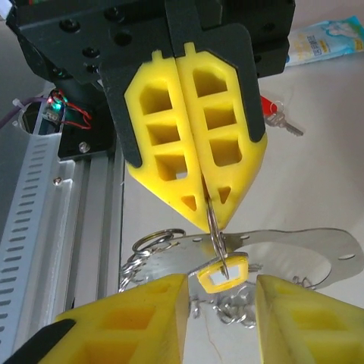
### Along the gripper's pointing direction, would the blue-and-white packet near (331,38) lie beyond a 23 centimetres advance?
Yes.

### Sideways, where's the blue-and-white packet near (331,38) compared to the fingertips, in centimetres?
Right by 15.6 centimetres.

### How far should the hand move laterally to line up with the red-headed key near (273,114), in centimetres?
Right by 6.5 centimetres.

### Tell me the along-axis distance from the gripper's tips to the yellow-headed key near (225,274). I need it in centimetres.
2.6 centimetres.

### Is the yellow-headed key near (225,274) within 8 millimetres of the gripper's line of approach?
No.

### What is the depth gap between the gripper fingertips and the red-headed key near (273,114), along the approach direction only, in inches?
12.0 inches.

